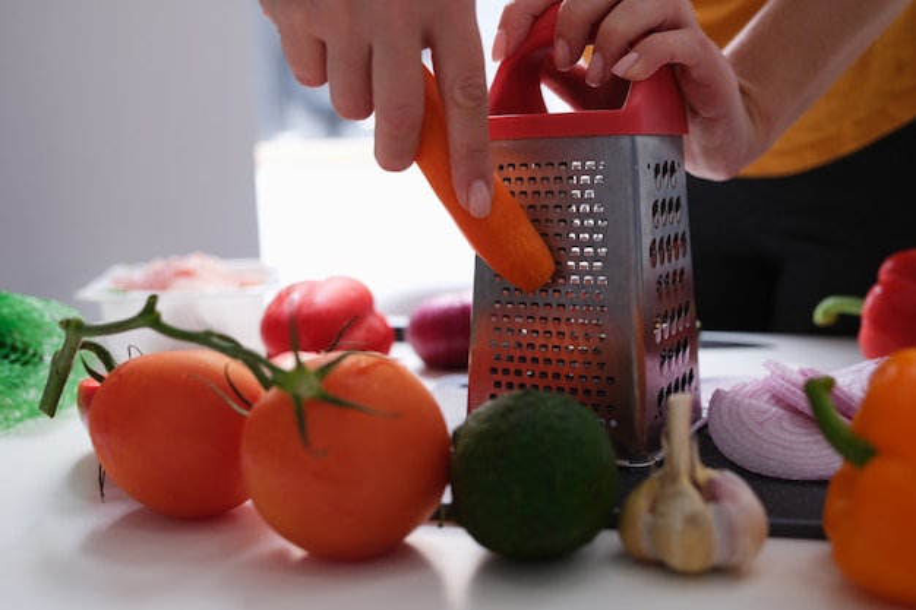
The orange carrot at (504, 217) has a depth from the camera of 67.3 centimetres.
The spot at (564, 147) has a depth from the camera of 69.8 centimetres.
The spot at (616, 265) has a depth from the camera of 69.2 centimetres.
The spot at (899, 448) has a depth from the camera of 54.8 centimetres.
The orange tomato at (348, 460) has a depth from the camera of 57.1 centimetres.
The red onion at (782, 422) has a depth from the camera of 67.1 centimetres.
